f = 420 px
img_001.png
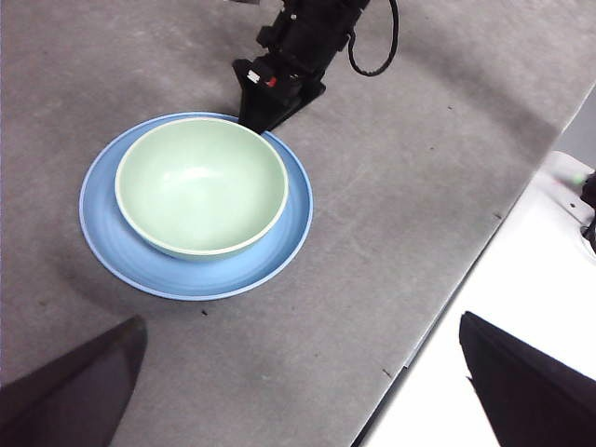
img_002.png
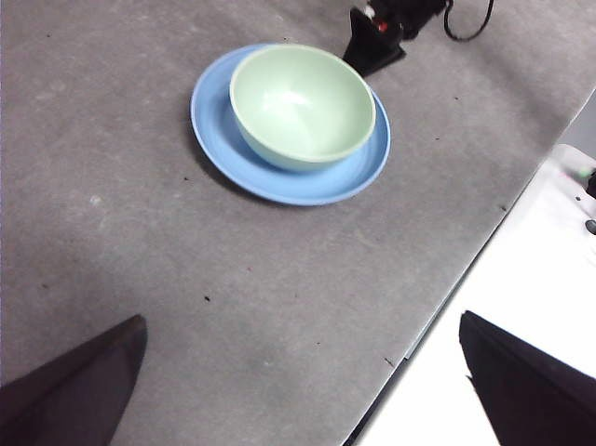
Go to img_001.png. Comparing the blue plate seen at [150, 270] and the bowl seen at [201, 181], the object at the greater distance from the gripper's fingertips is the bowl.
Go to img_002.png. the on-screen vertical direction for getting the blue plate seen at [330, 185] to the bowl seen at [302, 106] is up
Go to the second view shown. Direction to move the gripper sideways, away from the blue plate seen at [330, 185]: left.
